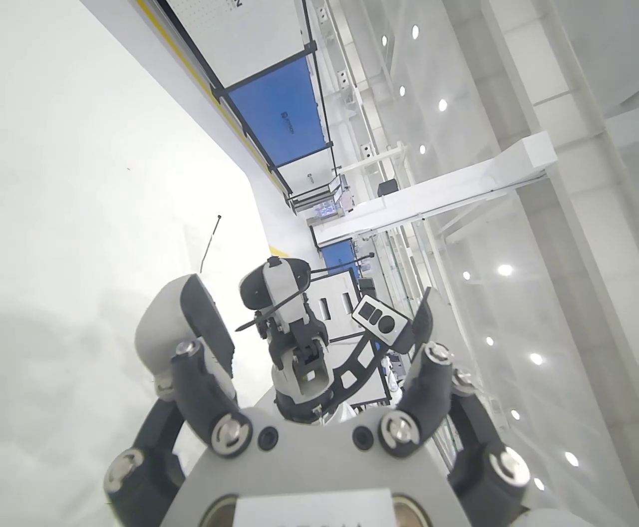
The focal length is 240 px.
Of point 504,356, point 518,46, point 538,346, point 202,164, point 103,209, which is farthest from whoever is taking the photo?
point 504,356

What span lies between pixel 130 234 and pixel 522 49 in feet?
12.07

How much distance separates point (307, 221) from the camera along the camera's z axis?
14.295ft

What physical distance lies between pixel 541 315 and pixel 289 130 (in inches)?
148.72

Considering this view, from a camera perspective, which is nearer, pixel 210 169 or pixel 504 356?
pixel 210 169

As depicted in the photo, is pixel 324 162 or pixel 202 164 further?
pixel 324 162

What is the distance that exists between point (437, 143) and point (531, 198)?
1815 mm

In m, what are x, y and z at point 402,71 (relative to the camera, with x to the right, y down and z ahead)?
(1.581, -3.797, 4.082)

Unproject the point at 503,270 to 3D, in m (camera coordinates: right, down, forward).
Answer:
(2.709, -0.115, 3.239)

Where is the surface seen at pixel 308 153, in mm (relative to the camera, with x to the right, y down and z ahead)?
(-96, -1619, 2940)

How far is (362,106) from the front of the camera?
15.399 feet

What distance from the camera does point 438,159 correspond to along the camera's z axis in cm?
385.2

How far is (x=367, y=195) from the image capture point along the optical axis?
16.234 feet

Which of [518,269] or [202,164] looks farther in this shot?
[518,269]

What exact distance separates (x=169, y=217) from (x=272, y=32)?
6.736 ft

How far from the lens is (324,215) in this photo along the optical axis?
434.3 cm

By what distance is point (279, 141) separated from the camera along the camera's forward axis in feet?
8.56

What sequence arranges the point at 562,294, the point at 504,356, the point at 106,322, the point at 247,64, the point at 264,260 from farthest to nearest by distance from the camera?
the point at 504,356, the point at 562,294, the point at 247,64, the point at 264,260, the point at 106,322

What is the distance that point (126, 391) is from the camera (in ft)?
0.67

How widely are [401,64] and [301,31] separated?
141.08 inches

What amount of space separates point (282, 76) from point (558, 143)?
8.647ft

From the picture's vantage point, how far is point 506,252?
10.211ft

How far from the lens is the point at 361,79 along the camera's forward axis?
4728 millimetres
